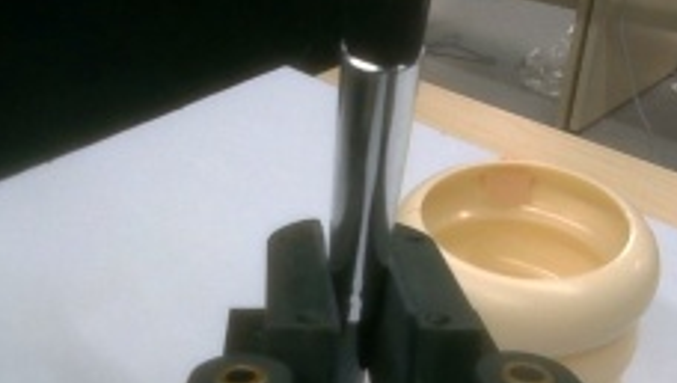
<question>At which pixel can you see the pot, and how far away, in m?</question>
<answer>(530, 241), 0.307 metres</answer>
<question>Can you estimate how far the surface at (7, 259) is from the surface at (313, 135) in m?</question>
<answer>0.246</answer>
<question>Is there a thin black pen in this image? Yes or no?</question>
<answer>no</answer>
